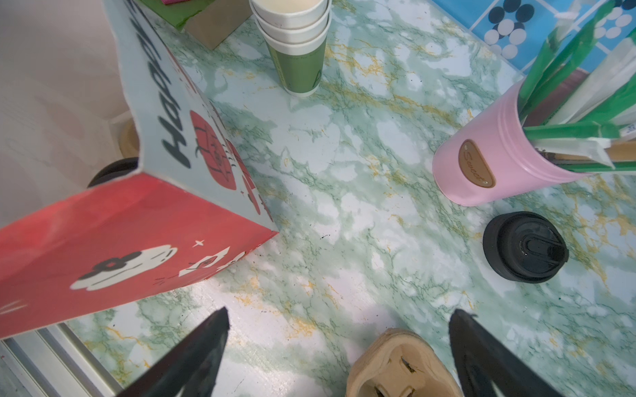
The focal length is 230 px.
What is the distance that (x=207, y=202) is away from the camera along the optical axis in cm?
9.9

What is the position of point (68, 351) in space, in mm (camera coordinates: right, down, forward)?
(-287, 164, 287)

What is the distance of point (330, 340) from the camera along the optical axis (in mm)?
297

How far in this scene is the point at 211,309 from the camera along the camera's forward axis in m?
0.30

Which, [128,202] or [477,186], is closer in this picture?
[128,202]

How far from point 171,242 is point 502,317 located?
0.40 meters

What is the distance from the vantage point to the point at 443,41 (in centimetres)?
39.3

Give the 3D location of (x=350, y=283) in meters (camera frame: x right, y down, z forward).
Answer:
(0.046, 0.108, 0.310)

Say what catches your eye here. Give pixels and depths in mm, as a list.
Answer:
- cup holder (399,368): 271 mm
- pink tin (488,170): 240 mm
- lone black lid (525,247): 287 mm

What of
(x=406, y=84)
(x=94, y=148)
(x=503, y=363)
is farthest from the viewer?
(x=406, y=84)

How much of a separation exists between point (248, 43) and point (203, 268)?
1.119 feet

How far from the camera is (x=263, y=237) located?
0.887 feet

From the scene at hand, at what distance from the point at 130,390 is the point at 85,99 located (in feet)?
0.99

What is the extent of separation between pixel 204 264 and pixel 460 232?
333mm

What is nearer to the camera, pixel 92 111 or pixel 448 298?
pixel 92 111

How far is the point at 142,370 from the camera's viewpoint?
28.6 cm

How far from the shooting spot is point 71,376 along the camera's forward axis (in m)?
0.28

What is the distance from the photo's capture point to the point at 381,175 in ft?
1.12
